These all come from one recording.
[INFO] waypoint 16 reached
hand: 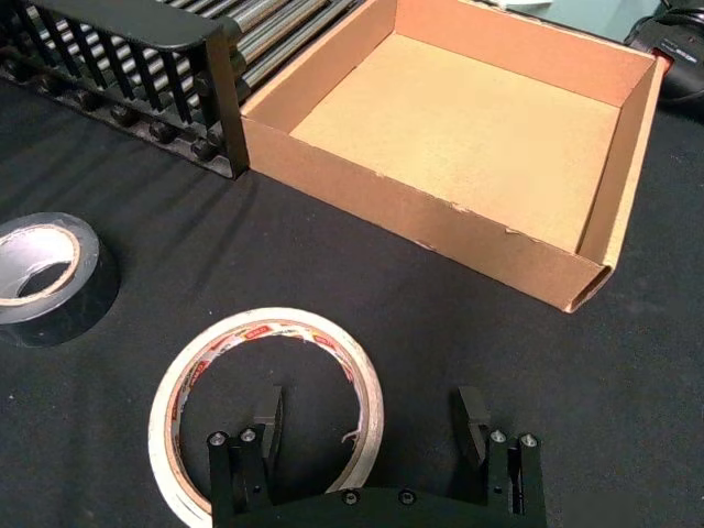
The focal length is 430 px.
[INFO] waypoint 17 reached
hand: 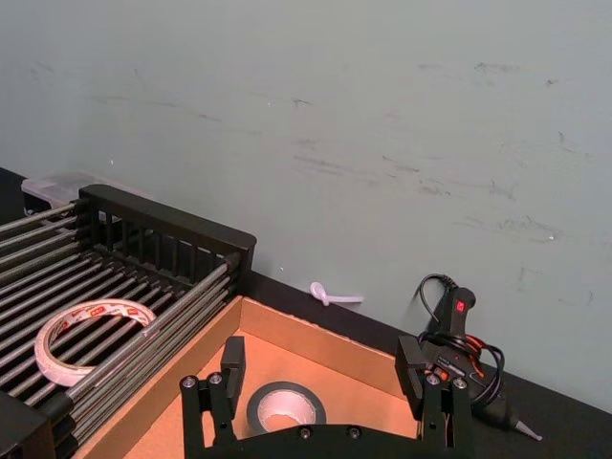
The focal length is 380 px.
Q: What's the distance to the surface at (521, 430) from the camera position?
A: 12.9 inches
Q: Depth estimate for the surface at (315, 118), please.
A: 15.8 inches
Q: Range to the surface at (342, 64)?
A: 14.7 inches
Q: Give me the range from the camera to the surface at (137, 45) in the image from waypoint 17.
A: 18.1 inches
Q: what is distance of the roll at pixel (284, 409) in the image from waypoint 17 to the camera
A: 11.8 inches
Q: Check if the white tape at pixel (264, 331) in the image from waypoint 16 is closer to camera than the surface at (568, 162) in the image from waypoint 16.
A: yes
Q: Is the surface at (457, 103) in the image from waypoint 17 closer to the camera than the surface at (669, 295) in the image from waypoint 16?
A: no
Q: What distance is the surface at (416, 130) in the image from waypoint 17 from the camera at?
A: 14.4 inches
